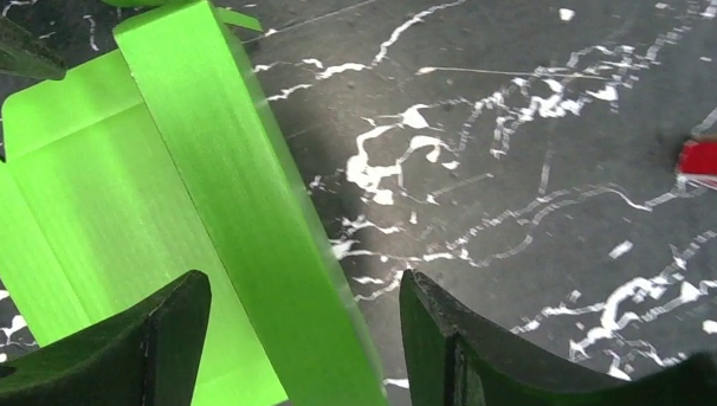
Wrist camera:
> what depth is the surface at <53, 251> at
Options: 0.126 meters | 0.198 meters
0.198 meters
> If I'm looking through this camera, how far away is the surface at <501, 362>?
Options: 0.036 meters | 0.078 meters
0.078 meters
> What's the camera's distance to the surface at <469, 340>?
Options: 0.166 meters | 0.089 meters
0.089 meters
